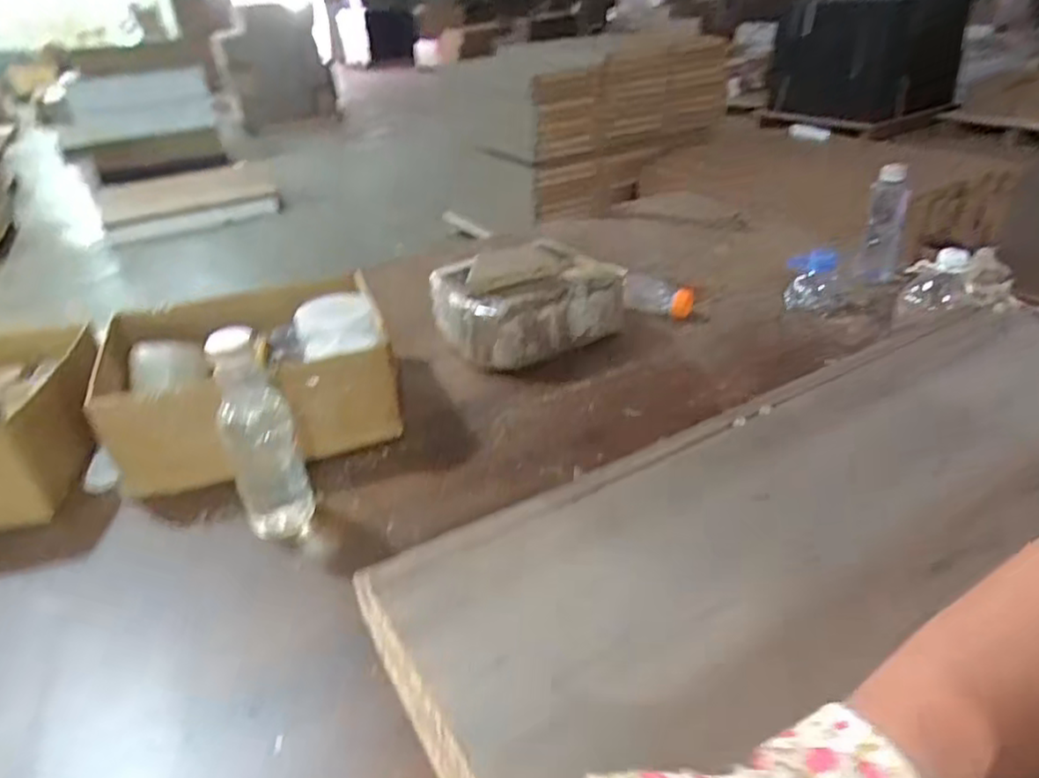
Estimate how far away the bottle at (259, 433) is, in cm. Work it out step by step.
Opposite edges: (226, 326), (289, 538)
Actual span ≈ 21.3 cm
Span in pixels = √((289 - 226)² + (538 - 326)²) = 221 px
Focal length ≈ 690 px
Distance = focal length × actual span / span in pixels = 690 × 21.3 / 221 = 66.5 cm
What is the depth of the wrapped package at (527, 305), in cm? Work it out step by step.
Opposite edges: (440, 333), (625, 270)
Actual span ≈ 28.2 cm
Span in pixels = √((625 - 440)² + (333 - 270)²) = 195 px
Distance = focal length × actual span / span in pixels = 690 × 28.2 / 195 = 99.8 cm
